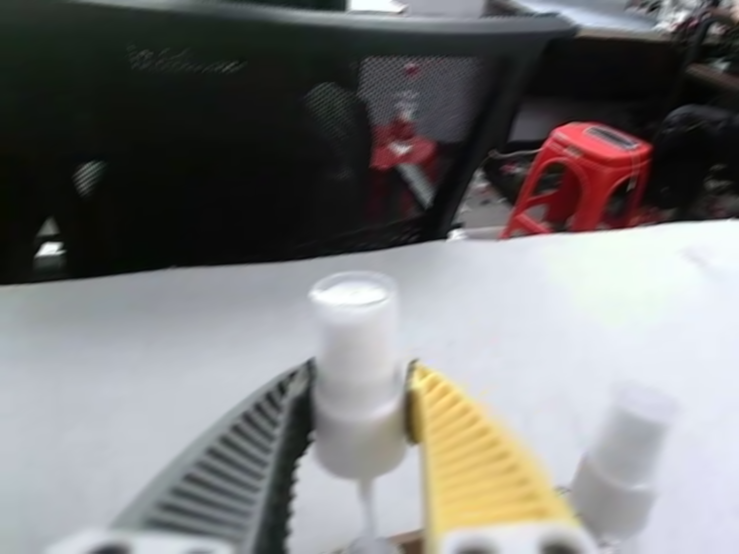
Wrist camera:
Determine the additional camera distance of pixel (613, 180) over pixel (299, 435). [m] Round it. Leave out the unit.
1.28
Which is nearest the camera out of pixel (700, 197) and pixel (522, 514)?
pixel (522, 514)
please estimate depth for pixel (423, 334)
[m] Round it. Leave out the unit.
0.37
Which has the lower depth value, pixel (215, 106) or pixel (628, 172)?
pixel (215, 106)
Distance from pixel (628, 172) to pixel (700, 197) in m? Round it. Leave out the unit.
0.29
